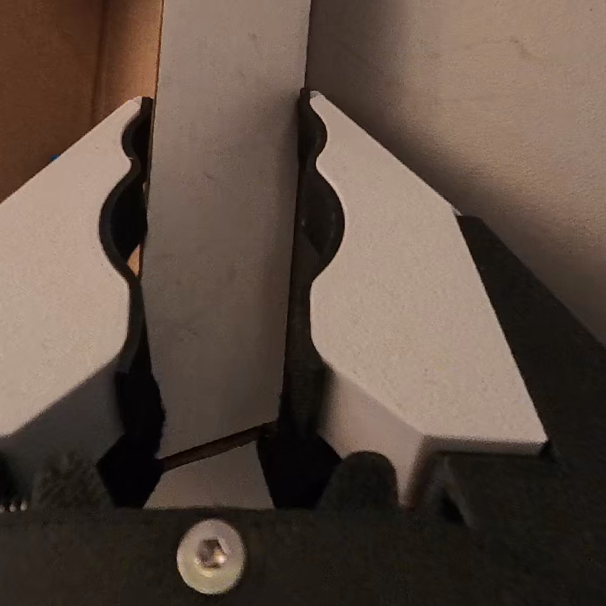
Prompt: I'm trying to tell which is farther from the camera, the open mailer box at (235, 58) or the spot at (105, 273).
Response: The open mailer box at (235, 58).

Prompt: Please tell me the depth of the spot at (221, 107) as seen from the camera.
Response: About 0.124 meters.

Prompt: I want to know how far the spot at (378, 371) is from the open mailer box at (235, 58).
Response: About 0.083 meters.

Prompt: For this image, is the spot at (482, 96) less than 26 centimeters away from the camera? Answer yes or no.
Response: Yes.

